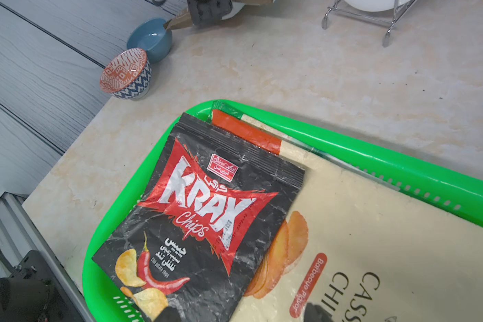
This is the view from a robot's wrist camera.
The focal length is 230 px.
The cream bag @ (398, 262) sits 5.2 inches from the gripper's fingertips.
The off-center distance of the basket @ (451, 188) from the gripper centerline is 6.4 inches to the right.
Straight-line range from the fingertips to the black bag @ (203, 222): 5.6 inches.
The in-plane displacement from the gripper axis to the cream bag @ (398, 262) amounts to 4.4 inches to the right and 1.4 inches down.
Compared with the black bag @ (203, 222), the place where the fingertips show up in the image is lower.
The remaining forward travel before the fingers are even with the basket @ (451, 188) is 3.8 inches.
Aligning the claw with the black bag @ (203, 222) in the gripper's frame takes 1.6 inches to the left and 2.1 inches down.
